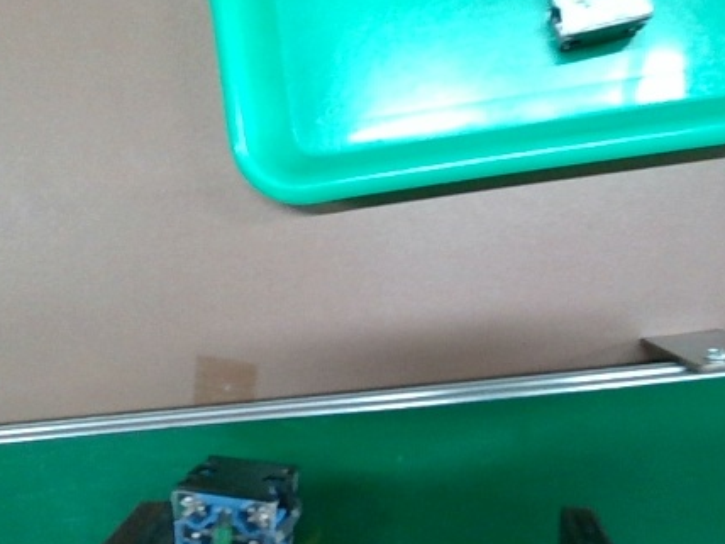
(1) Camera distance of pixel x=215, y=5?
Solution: ~10.9 inches
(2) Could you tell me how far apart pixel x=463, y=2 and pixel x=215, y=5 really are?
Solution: ~4.1 inches
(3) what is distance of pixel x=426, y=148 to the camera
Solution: ~10.8 inches
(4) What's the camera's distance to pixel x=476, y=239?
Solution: ~11.1 inches
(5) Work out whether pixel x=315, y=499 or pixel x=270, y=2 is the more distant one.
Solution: Pixel x=270, y=2
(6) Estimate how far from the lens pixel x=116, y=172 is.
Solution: ~12.3 inches
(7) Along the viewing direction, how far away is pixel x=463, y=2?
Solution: ~11.0 inches
